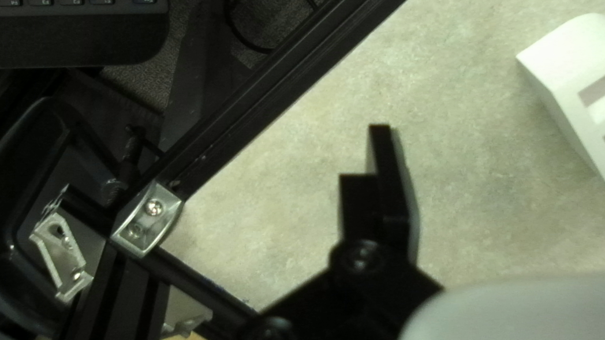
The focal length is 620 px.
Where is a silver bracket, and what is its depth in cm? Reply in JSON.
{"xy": [152, 213], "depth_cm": 31.1}
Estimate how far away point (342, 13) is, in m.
0.276
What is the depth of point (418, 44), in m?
0.280
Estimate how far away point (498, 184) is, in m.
0.321
